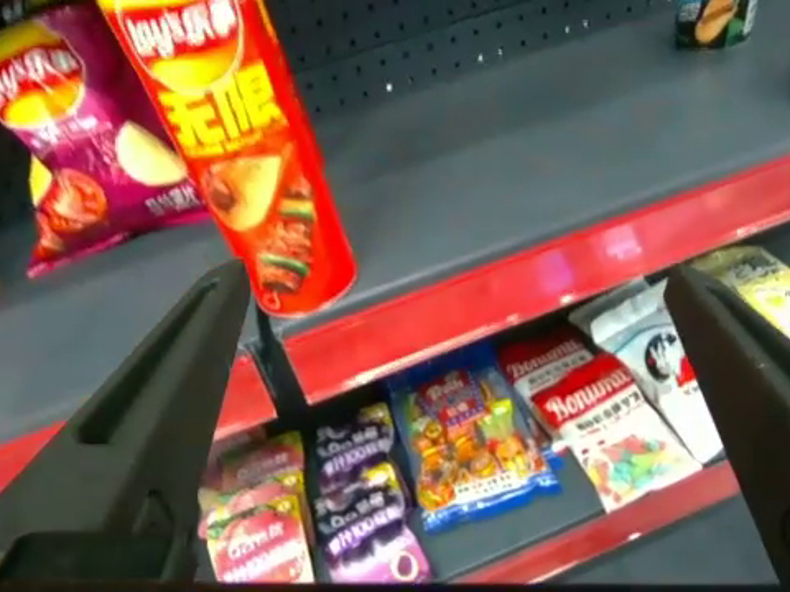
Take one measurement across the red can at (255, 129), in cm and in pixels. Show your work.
Actual span ≈ 6.1 cm
Edges: (188, 166), (300, 106)
Span in pixels = √((300 − 188)² + (166 − 106)²) = 127 px
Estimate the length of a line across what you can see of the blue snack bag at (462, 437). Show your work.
Actual span ≈ 15.0 cm
Edges: (409, 456), (522, 416)
Span in pixels = √((522 − 409)² + (456 − 416)²) = 120 px
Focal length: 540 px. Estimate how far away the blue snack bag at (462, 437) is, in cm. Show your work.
Distance from the camera = focal length × actual span ÷ span in pixels = 540 × 15.0 ÷ 120 = 67.5 cm
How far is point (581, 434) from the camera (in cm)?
64.1
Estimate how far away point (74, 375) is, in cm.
31.7
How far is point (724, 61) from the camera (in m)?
0.447
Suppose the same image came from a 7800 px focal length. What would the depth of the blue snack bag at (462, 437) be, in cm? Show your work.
Distance from the camera = focal length × actual span ÷ span in pixels = 7800 × 15.0 ÷ 120 = 975.0 cm
